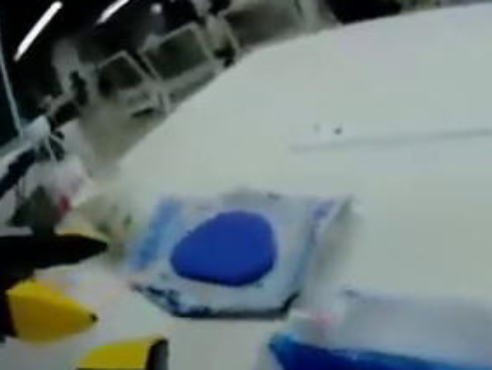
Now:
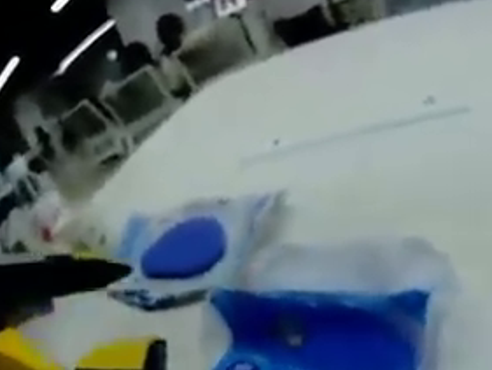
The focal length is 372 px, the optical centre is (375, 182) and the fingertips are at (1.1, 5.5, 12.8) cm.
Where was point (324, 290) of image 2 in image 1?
[417, 355]
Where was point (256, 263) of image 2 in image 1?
[333, 313]
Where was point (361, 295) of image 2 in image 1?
[464, 368]
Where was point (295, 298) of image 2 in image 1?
[378, 361]
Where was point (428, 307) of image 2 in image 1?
out of view
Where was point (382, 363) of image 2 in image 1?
out of view
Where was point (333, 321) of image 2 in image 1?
out of view
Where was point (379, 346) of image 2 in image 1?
out of view
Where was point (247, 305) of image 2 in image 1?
[315, 358]
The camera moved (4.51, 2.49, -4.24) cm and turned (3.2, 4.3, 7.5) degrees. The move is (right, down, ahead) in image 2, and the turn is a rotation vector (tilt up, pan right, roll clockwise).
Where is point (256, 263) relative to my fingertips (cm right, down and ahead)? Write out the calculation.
In image 1: (333, 313)
Lens distortion: small
With the camera's turn undone = (333, 313) rotated by (-3.2, -4.3, -7.5) degrees = (323, 345)
Shift in y = 345 − 263 = 82 px
Pixels from centre = 345 − 182 = 163 px
Depth = (focal length × move down − pixels from centre × move ahead) / shift = (372 × 2.49 − 163 × (-4.24)) / 82 = (926.28 − (-691.12)) / 82 = 1617.4 / 82 = 19.7 cm
Right of the camera ≈ -6.7 cm
Down from the camera ≈ 4.6 cm
Offset = (right, down, depth) − fingertips = (-6.7, 4.6, 19.7) − (1.1, 5.5, 12.8) = (-7.8, -0.9, 6.9) cm
Between the fingers? no
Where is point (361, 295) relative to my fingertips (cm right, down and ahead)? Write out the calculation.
In image 1: (464, 368)
Lens distortion: too large to triangulate
Depth ≈ 18.2 cm
Right of the camera ≈ -0.7 cm
Down from the camera ≈ 5.7 cm
Offset = (right, down, depth) − fingertips = (-0.7, 5.7, 18.2) − (1.1, 5.5, 12.8) = (-1.8, 0.2, 5.4) cm
Between the fingers? no
